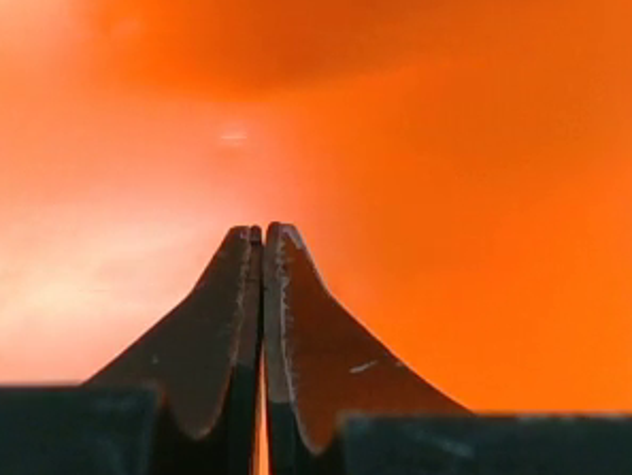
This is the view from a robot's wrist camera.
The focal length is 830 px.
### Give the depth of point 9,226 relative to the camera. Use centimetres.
Its depth is about 17.9 cm.

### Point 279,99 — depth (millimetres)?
176 mm or so.

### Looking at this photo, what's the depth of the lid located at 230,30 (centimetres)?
Maybe 16.8 cm.

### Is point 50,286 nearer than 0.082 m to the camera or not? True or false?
False.

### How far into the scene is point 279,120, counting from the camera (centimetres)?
About 17.8 cm.

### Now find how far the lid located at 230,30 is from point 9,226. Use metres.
approx 0.065 m

